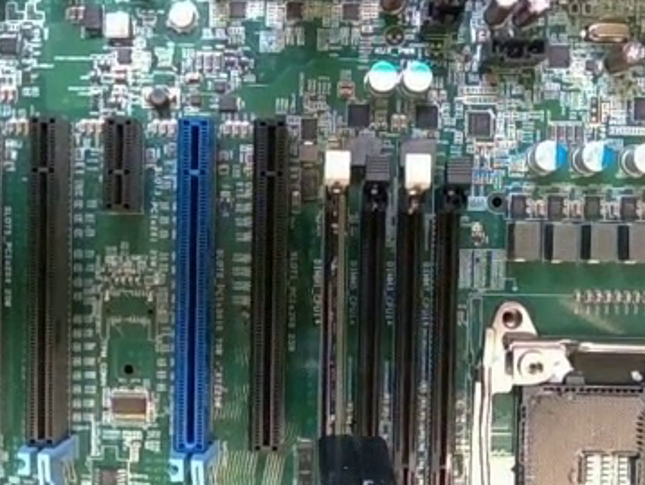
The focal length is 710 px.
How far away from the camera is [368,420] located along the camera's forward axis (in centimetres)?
19.7

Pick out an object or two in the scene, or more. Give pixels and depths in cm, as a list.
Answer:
- CPU socket (613, 440): 19.8 cm

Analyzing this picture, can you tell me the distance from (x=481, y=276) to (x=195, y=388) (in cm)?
8.5

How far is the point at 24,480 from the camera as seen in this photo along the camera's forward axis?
7.81 inches

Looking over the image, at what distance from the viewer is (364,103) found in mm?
199

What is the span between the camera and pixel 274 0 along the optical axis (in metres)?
0.20

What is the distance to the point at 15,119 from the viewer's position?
198 millimetres

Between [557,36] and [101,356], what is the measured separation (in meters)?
0.16

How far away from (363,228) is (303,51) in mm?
52

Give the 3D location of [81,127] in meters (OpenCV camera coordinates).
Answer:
(-0.068, -0.033, 0.198)

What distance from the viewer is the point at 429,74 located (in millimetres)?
191

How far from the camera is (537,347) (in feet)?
0.64

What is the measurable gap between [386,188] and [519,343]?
0.06m

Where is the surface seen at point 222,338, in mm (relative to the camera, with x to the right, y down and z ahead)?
(-28, 27, 198)

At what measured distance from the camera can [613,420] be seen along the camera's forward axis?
0.20 m
